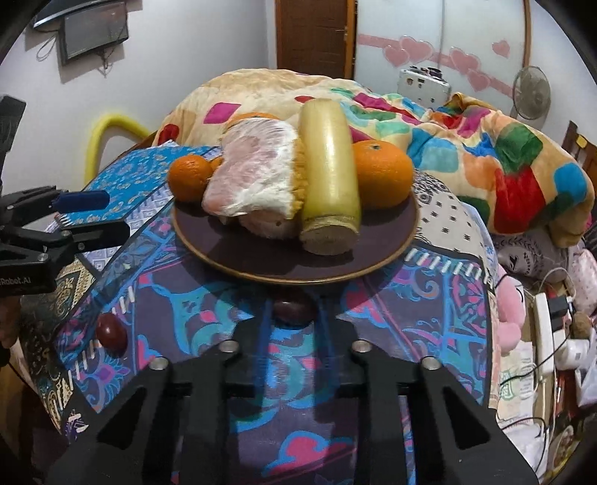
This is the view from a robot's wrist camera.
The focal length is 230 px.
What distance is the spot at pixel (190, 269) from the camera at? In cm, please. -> 14.3
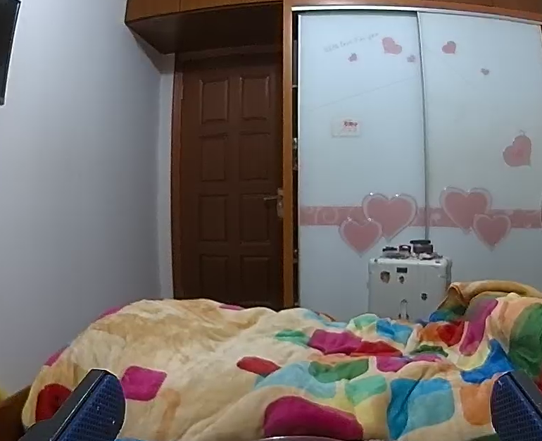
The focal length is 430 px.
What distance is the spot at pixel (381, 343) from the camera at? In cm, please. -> 109.4
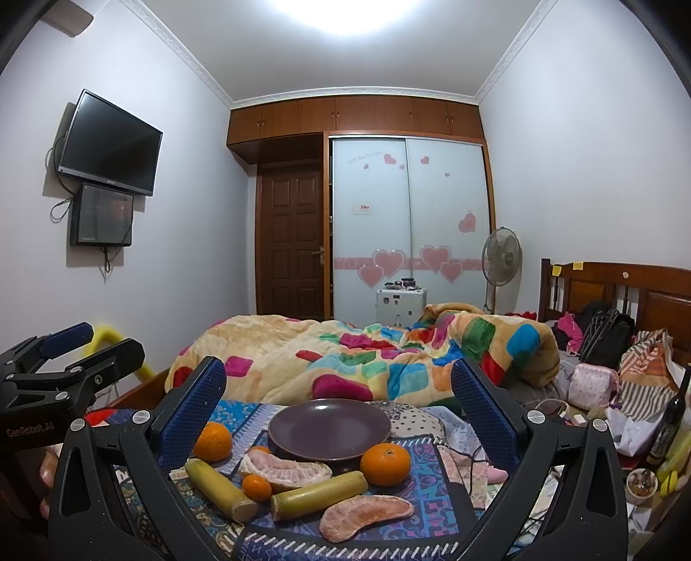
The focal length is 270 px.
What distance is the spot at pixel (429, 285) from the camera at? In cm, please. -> 221.5
